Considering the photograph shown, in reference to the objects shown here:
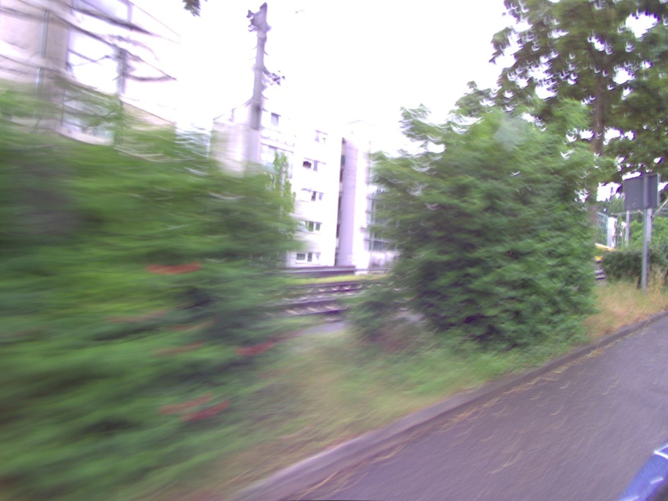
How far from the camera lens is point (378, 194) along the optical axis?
571cm

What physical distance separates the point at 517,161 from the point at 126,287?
173 inches

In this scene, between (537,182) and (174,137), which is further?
(537,182)

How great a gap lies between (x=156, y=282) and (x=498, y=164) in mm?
4215

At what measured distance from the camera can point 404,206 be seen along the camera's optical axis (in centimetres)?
506

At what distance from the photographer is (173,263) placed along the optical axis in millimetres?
2855

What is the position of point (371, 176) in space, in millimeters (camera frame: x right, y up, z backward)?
(481, 905, -5235)

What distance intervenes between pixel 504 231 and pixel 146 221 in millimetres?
3965

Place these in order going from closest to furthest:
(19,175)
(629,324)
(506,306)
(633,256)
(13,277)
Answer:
(13,277) < (19,175) < (506,306) < (629,324) < (633,256)

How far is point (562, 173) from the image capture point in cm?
592

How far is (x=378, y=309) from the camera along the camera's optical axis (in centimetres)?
1033

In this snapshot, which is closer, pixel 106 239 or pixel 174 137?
pixel 106 239

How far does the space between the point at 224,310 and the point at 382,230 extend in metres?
5.28

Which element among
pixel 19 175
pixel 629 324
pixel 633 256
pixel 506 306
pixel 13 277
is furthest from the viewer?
pixel 633 256

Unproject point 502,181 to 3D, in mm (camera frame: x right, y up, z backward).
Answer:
(1927, 755, -4710)

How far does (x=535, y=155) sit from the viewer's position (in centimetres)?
542

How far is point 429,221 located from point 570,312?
2.53m

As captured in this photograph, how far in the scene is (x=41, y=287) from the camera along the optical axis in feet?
7.44

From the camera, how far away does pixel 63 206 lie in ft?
8.00

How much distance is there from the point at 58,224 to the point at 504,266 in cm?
438

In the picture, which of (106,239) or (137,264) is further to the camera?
(137,264)

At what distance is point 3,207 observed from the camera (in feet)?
7.98

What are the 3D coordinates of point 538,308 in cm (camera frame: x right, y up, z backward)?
(300, -81, -606)
